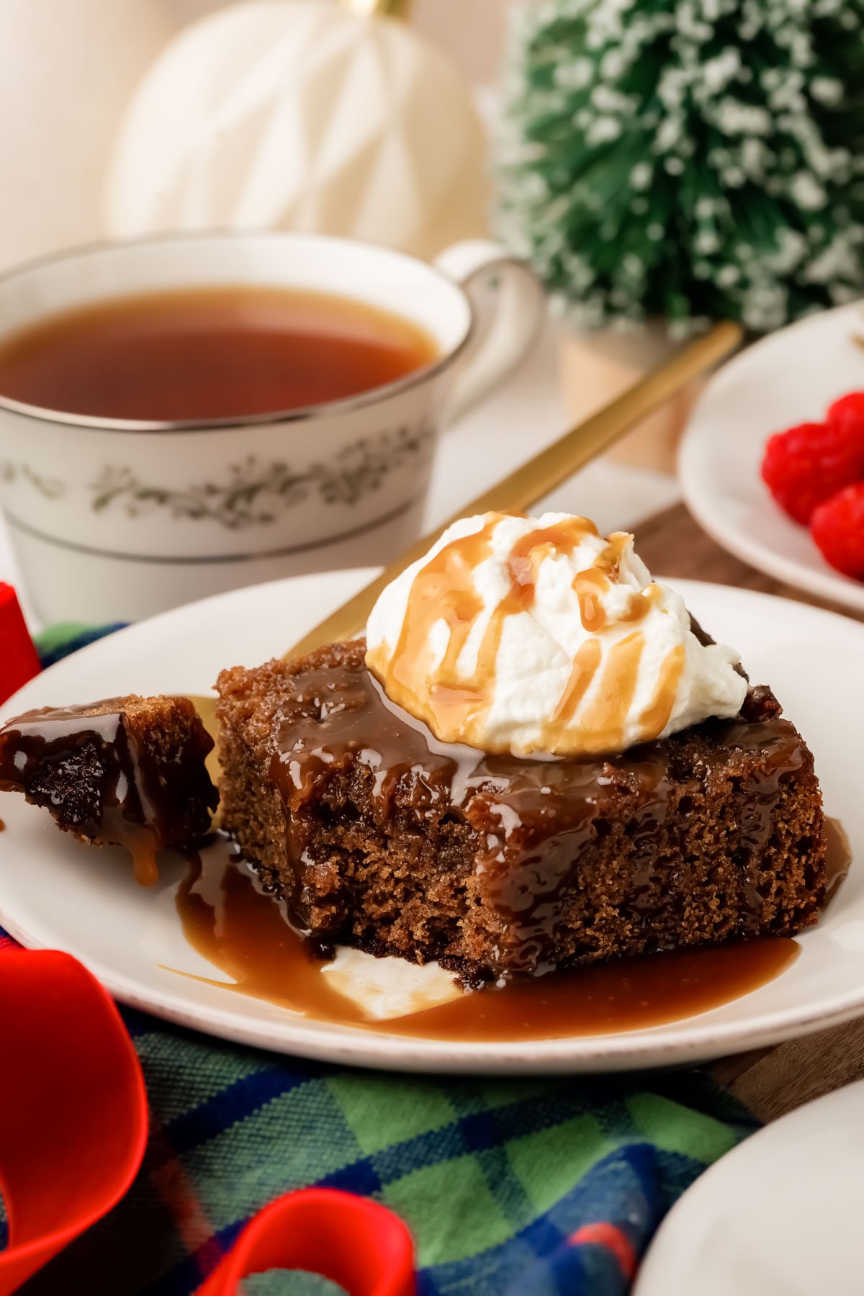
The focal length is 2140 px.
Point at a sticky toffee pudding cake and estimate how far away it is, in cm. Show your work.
Position in the image: (523, 769)
Endpoints: (223, 743), (819, 795)
Span in the image = √((819 - 223)² + (795 - 743)²) = 598 px
Physical span ≈ 8.4 cm
Depth = focal length × physical span / span in the image = 2140 × 8.4 / 598 = 30.1 cm
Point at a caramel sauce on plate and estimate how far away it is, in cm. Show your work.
Position in the image: (477, 1014)
Endpoints: (186, 936), (772, 978)
Span in the image = √((772 - 186)² + (978 - 936)²) = 588 px
Physical span ≈ 8.1 cm
Depth = focal length × physical span / span in the image = 2140 × 8.1 / 588 = 29.5 cm
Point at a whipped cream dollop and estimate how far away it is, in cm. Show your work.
Position in the image: (543, 641)
Endpoints: (372, 612), (745, 682)
Span in the image = √((745 - 372)² + (682 - 612)²) = 380 px
Physical span ≈ 5.4 cm
Depth = focal length × physical span / span in the image = 2140 × 5.4 / 380 = 30.4 cm
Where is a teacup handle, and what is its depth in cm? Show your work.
Position in the image: (497, 322)
Endpoints: (460, 416), (497, 244)
Span in the image = √((497 - 460)² + (416 - 244)²) = 176 px
Physical span ≈ 3.8 cm
Depth = focal length × physical span / span in the image = 2140 × 3.8 / 176 = 46.2 cm
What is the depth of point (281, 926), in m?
0.31
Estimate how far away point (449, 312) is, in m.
0.42
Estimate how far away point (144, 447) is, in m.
0.37
